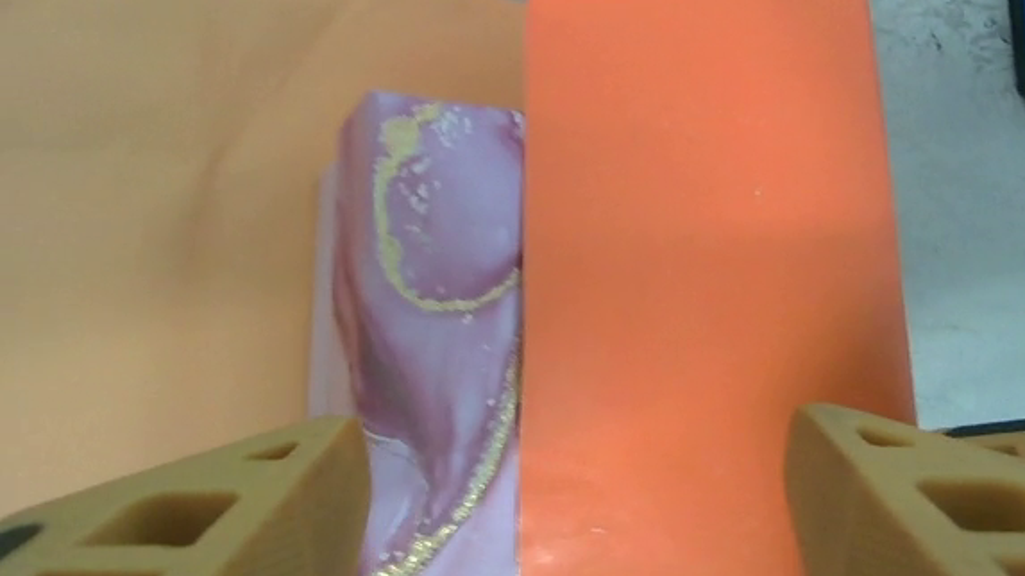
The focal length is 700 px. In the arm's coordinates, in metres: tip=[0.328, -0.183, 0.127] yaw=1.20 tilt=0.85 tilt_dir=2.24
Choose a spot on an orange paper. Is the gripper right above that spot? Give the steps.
Orange paper: pixel (712, 256)
Where the gripper would land: (456, 418)
Error right in the picture ≈ 0.057 m
Error up in the picture ≈ 0.034 m
Picture right, in the arm's axes = (cos(yaw), sin(yaw)) = (cos(1.20), sin(1.20)) = (0.362, 0.932)
Picture up, in the arm's axes = (-sin(yaw), cos(yaw)) = (-0.932, 0.362)
Move = error right · picture right + error up · picture up = 0.057 · (0.362, 0.932) + 0.034 · (-0.932, 0.362) = (-0.011, 0.065) m
Target = tip + move = (0.328, -0.183) + (-0.011, 0.065) = (0.317, -0.118) m
Length of the move = √((-0.011)² + 0.065²) = 0.066 m
Lined up (within 0.02 m)? 0.066 ≥ 0.02, so no
